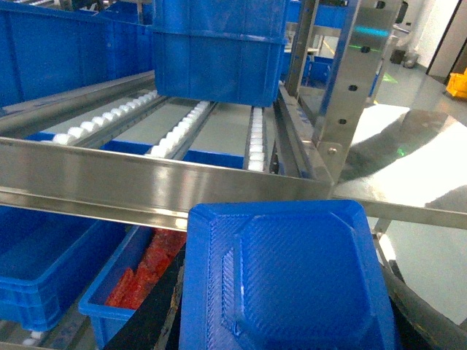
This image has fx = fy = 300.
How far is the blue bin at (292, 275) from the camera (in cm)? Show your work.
Physical span ≈ 4.5 cm
Edge pixels: (184, 275), (381, 275)
Span in pixels = 381 − 184 = 197 px
Distance = focal length × physical span / span in pixels = 300 × 4.5 / 197 = 6.9 cm
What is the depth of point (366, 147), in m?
0.751
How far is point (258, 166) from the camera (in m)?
0.428
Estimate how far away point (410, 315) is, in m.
0.063
